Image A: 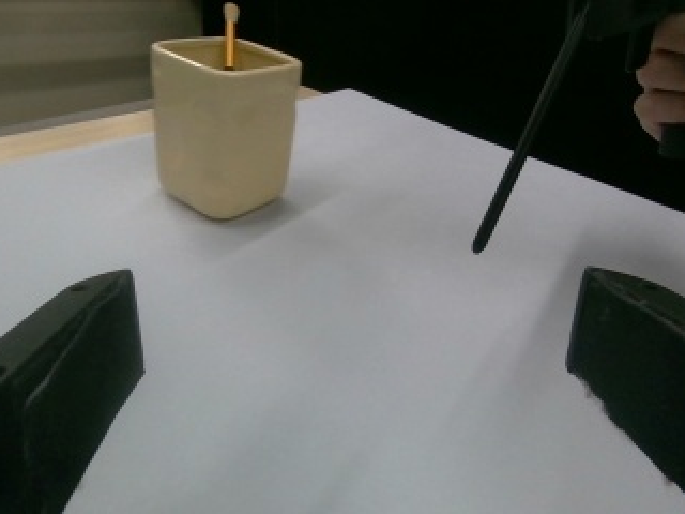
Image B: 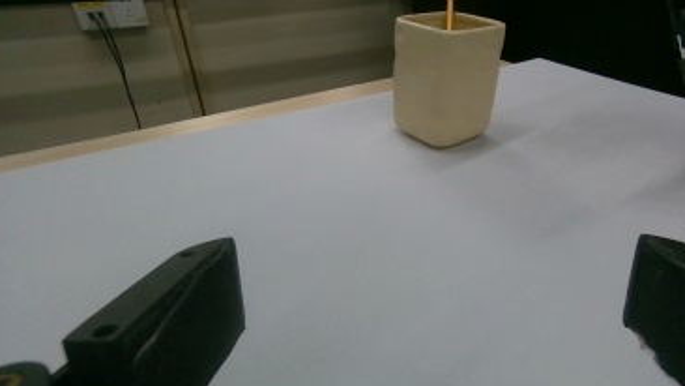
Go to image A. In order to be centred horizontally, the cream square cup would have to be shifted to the right.
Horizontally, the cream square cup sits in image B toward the right.
